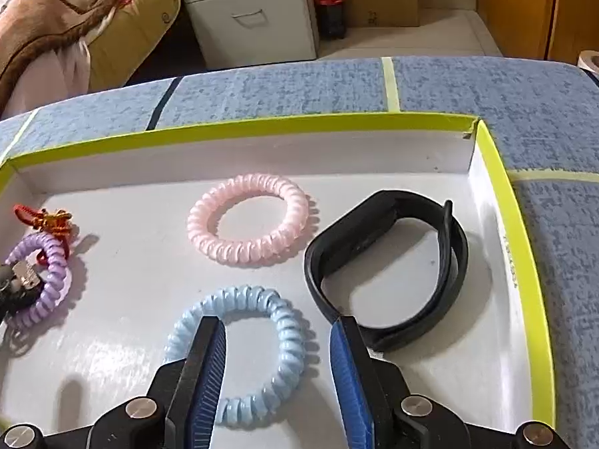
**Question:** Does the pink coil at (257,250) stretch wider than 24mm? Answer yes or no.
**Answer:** yes

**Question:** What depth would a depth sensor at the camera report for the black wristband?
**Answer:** 153mm

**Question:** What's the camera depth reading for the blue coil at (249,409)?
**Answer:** 127mm

